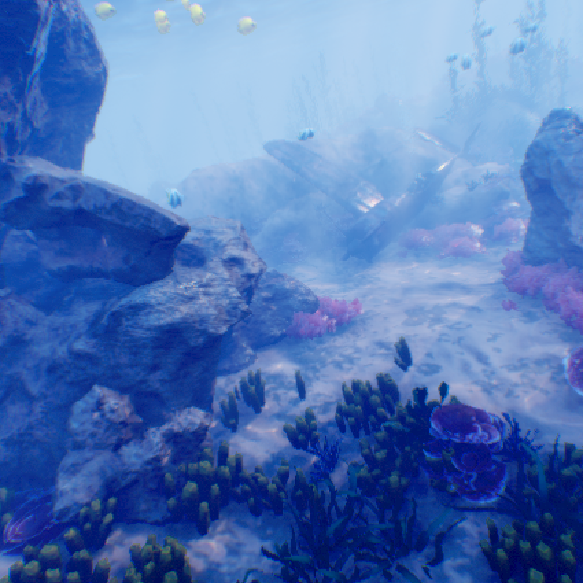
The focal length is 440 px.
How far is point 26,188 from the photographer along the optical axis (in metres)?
6.95

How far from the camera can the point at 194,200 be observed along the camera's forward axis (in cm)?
1999

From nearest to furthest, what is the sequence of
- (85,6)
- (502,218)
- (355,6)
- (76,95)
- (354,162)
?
(76,95) < (502,218) < (354,162) < (85,6) < (355,6)

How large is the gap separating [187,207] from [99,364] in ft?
44.6

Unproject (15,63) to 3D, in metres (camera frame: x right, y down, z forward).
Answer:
(-4.52, -3.76, 7.45)

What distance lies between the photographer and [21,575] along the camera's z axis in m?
5.22

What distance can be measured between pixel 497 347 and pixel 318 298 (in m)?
4.91

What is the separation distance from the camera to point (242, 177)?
68.2 ft

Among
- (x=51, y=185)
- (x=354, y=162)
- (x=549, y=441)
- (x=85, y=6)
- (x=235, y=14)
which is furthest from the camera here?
(x=235, y=14)

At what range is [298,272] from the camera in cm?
1647

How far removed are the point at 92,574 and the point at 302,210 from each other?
595 inches

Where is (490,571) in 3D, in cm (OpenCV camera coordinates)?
(227, 318, 493)

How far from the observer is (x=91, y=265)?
8093 mm

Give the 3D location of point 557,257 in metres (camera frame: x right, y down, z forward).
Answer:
(6.08, -0.79, 9.66)

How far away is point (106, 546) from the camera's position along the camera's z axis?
592 cm

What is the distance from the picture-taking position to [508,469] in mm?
6007

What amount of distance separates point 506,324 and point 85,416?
7984 mm

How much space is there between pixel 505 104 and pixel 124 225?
25128mm

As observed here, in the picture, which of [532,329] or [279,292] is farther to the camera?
[279,292]

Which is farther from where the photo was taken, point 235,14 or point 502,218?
point 235,14

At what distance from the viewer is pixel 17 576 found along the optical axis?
521cm

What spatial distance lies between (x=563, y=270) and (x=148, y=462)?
29.4 feet

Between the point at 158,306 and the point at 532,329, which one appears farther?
the point at 532,329
